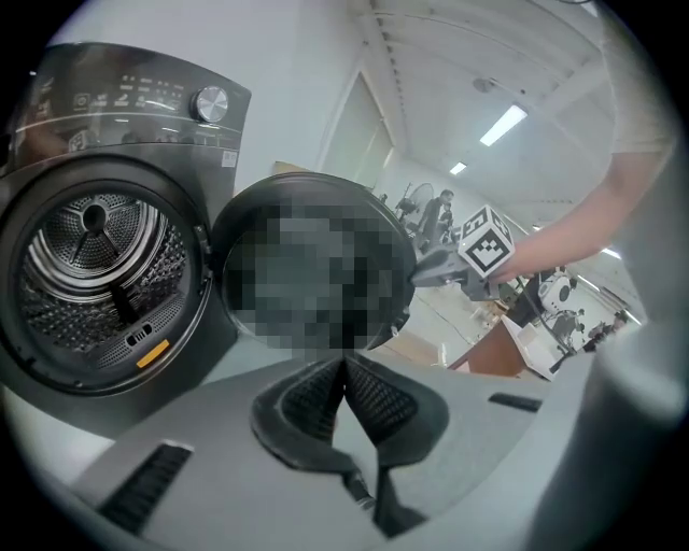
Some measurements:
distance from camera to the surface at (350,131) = 2.0 metres.
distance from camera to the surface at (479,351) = 0.8 metres.
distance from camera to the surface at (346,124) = 1.9 metres.
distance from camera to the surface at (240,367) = 0.6 metres.
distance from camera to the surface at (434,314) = 2.0 metres.
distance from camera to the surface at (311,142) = 1.4 metres.
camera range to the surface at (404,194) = 4.7 metres.
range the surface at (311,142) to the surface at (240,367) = 1.9 metres.
